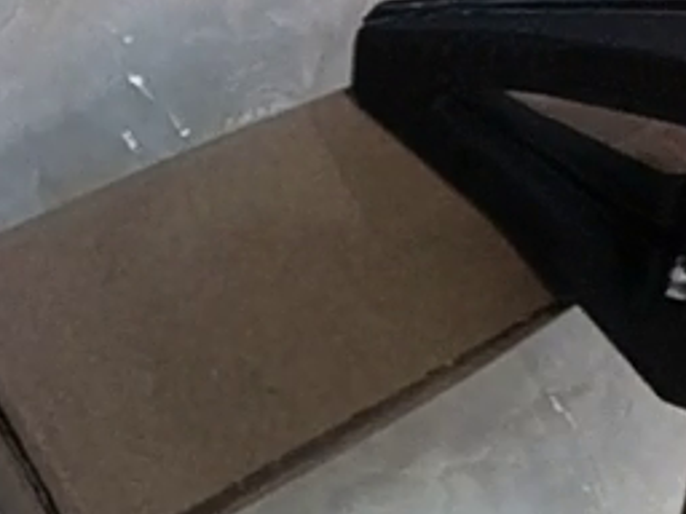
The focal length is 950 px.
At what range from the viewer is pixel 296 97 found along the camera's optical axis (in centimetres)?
26.7

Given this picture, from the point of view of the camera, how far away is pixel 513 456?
257 mm

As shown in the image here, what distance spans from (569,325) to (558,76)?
0.519ft

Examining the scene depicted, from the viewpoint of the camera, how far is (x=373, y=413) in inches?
5.60

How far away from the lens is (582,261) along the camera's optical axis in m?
0.15

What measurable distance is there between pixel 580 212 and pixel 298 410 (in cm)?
5.5

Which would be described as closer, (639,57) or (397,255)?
(639,57)

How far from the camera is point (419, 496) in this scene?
0.24 meters

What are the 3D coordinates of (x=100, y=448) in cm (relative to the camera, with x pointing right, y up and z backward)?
(-3.3, -2.6, -12.4)

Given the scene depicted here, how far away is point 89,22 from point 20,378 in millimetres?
152

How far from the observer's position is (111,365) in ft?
0.42

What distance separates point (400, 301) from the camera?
0.488ft

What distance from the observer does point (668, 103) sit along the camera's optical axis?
0.12 meters

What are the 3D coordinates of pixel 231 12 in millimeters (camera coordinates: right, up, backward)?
(-32, 72, -268)

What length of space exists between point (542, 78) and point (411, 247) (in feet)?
0.12

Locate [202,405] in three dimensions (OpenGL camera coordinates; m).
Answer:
(-0.020, -0.021, -0.131)

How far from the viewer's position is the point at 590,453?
10.51 inches

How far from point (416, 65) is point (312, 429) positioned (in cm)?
5.8
